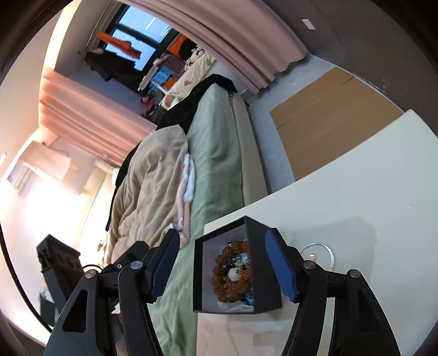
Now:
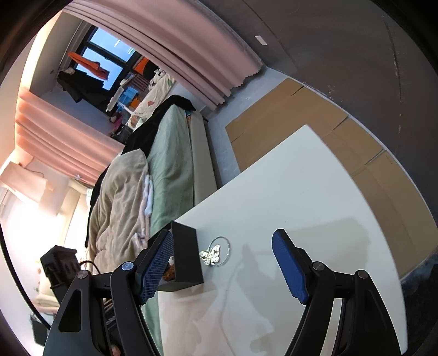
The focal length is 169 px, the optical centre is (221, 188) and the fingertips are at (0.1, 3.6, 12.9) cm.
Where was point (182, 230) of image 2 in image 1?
[256, 229]
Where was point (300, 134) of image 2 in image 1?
[408, 121]
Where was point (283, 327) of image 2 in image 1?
out of view
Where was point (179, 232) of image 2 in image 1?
[253, 231]
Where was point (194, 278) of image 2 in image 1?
[271, 302]
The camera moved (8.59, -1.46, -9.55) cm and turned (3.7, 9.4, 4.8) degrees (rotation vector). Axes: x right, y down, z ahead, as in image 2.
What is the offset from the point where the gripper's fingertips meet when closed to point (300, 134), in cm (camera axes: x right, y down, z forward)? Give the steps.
In image 1: (408, 121)
Lens distortion: too large to triangulate
Depth by eye: about 22.9 cm
Right of the camera: about 12.1 cm
Down from the camera: about -8.2 cm
From the fingertips = (right, down, depth) - fingertips = (12.1, -8.2, 22.9) - (0.1, 3.6, 12.9) = (12.0, -11.8, 10.0) cm
Between the fingers? no
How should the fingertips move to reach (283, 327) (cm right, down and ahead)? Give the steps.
In image 1: out of view, so can't triangulate
Depth by eye: about 13.5 cm
Right of the camera: about 7.1 cm
Down from the camera: about 16.0 cm
From the fingertips = (right, down, depth) - fingertips = (7.1, 16.0, 13.5) - (0.1, 3.6, 12.9) = (7.0, 12.4, 0.6) cm
Between the fingers? no
